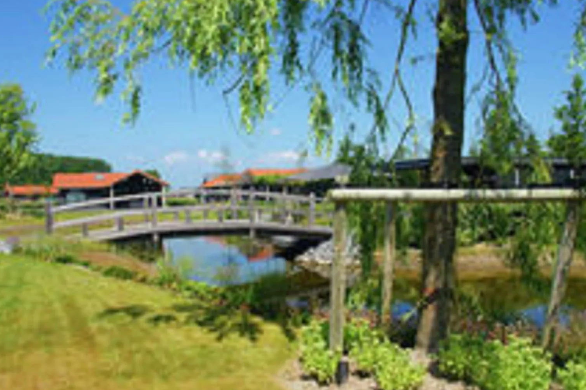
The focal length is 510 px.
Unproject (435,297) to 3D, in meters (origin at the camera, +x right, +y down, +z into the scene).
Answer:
(1.81, 1.30, 6.53)

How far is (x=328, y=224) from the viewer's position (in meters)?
22.4

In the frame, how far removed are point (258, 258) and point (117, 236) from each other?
965cm

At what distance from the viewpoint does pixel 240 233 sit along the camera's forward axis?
20.7 meters

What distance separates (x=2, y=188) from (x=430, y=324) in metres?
37.6

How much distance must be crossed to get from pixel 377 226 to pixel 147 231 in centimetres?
1324

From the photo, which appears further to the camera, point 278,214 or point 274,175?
point 274,175

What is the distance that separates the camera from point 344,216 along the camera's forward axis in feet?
19.3

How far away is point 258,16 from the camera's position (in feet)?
17.8

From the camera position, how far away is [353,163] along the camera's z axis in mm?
7187

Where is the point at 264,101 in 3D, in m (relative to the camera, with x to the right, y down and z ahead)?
(-0.31, -1.00, 5.47)

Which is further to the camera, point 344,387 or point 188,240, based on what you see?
point 188,240

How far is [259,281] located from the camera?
558 inches

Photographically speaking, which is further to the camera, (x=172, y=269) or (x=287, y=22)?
(x=172, y=269)

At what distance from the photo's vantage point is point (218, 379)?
239 inches

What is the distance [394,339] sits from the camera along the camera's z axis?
7446mm

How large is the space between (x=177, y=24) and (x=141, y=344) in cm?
430

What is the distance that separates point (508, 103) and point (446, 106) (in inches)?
36.8

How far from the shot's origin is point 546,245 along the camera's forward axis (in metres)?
6.59

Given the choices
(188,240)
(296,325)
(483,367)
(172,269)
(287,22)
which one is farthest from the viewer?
(188,240)

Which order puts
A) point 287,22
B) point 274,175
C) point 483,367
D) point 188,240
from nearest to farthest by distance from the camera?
point 483,367 → point 287,22 → point 188,240 → point 274,175

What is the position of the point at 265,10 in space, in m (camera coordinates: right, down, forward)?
(-0.29, -1.92, 5.32)

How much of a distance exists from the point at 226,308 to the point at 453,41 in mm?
6103
